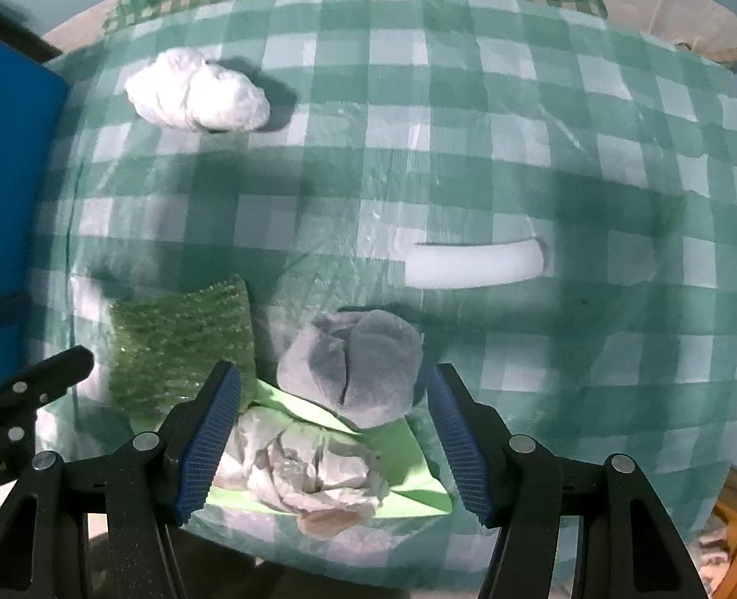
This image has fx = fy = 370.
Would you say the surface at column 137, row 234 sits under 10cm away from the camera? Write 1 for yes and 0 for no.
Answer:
0
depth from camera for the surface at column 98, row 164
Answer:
approximately 21.3cm
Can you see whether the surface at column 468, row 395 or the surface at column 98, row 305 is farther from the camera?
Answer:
the surface at column 98, row 305
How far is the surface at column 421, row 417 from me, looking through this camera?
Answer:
approximately 18.8cm
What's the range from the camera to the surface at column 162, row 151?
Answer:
approximately 20.6cm
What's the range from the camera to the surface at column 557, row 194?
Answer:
approximately 18.1cm
